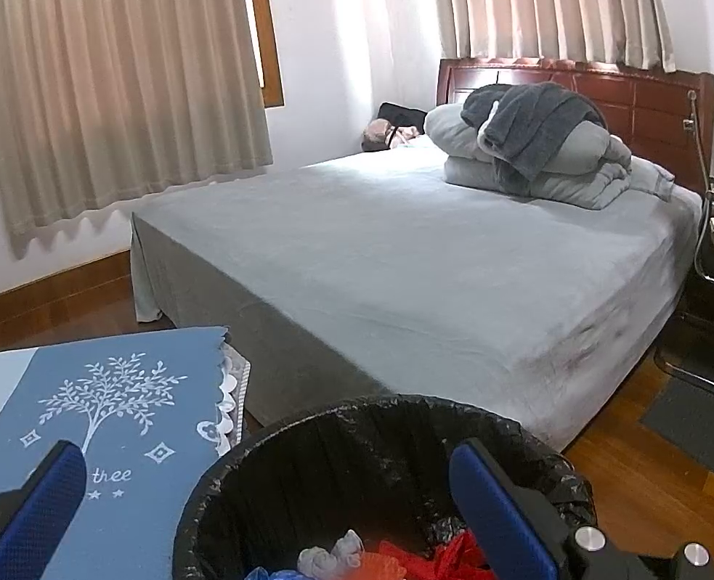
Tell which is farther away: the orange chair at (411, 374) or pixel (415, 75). Orange chair not visible.
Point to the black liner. (370, 422)
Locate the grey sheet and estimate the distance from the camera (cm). (428, 269), 90.9 cm
